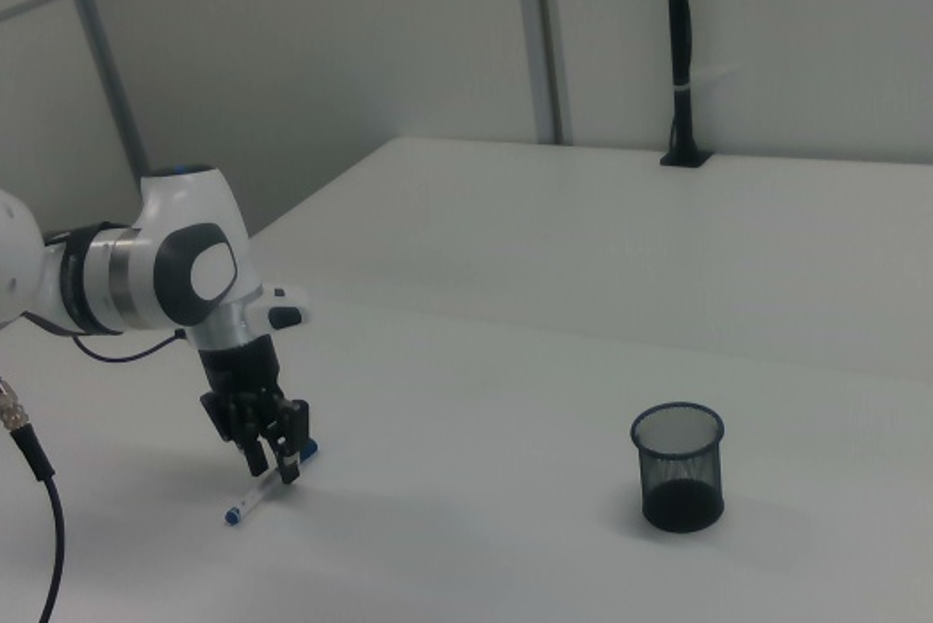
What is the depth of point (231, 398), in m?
1.176
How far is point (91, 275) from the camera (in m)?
0.980
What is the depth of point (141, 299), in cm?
97.3
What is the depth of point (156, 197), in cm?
101.6
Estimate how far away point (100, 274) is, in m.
0.978
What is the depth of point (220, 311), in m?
1.080
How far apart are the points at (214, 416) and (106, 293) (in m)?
0.258
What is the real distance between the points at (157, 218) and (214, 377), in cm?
19.4
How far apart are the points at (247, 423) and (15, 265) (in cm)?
44.0
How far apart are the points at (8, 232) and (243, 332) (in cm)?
35.0
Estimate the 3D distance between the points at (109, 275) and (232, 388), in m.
0.195
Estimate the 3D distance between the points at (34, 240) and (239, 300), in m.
0.305
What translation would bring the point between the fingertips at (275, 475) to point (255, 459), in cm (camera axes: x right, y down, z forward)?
-2.2, -1.8, 0.1
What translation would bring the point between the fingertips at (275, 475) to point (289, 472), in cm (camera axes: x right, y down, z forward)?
2.2, -0.6, -2.9
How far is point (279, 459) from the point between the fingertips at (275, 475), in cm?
4.4
